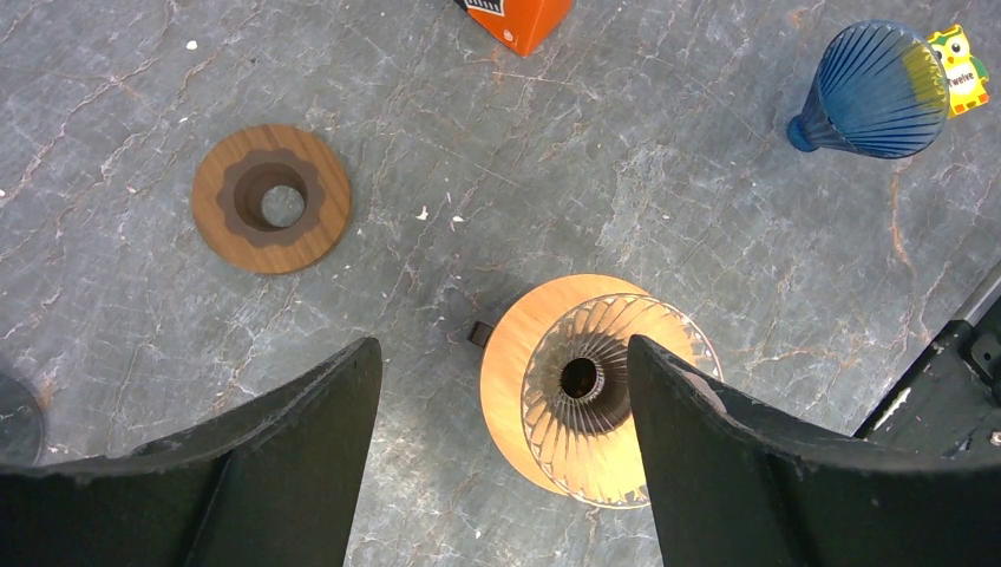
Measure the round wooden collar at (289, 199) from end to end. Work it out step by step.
Actual size ≈ 9.9 cm
Edges: (191, 199), (349, 199)
Size in the image = 349 - 191 = 158 px
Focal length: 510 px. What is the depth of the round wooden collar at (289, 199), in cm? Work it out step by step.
Distance from the camera = focal length * actual size / size in the image = 510 * 9.9 / 158 = 32.0 cm
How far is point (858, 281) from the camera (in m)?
0.407
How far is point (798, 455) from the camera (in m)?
0.066
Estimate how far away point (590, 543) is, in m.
0.363
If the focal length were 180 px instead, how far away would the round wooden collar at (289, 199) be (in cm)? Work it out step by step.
Distance from the camera = focal length * actual size / size in the image = 180 * 9.9 / 158 = 11.3 cm
